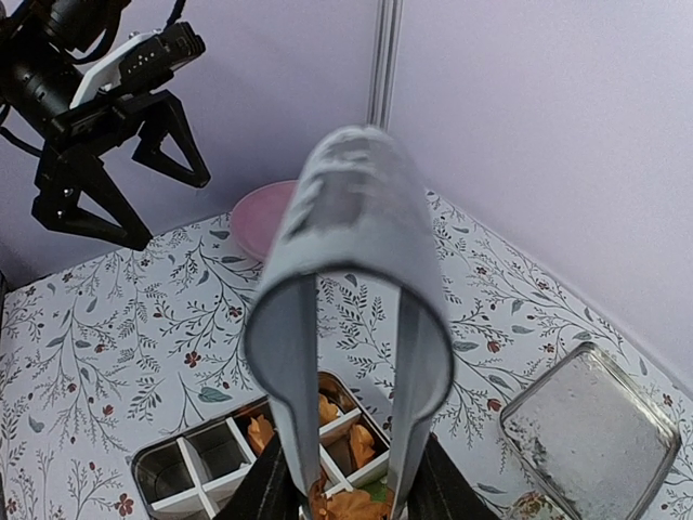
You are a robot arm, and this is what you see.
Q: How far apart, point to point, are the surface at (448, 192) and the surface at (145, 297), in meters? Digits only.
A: 0.503
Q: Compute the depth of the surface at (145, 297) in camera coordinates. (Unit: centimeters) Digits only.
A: 40.0
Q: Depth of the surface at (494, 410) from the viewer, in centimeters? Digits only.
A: 32.0
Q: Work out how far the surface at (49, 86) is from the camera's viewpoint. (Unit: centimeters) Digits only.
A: 17.9
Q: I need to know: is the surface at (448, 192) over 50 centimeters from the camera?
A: yes
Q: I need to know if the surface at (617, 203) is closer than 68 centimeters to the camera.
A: yes
